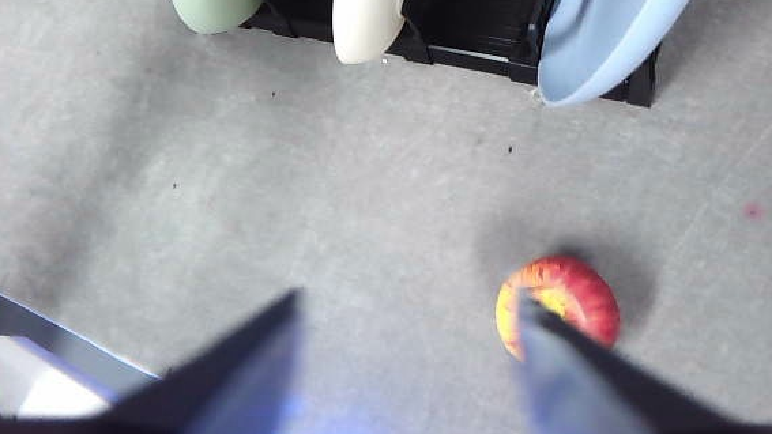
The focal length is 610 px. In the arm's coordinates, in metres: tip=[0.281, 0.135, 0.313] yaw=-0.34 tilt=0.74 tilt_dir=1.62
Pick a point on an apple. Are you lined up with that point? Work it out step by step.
Apple: at (563, 283)
Where the gripper would land if lowered vertically: (560, 356)
Error right in the image ≈ 0.011 m
Error up in the image ≈ 0.038 m
Image right, in the arm's axes = (cos(yaw), sin(yaw)) = (cos(-0.34), sin(-0.34)) = (0.943, -0.333)
Image up, in the arm's axes = (-sin(yaw), cos(yaw)) = (0.333, 0.943)
Move = error right * image right + error up * image up = 0.011 * (0.943, -0.333) + 0.038 * (0.333, 0.943) = (0.023, 0.032) m
New position = tip + move = (0.281, 0.135) + (0.023, 0.032) = (0.304, 0.167) m
Distance to move = sqrt(0.023^2 + 0.032^2) = 0.039 m
Lined up (within 0.02 m)? 0.039 >= 0.02, so no
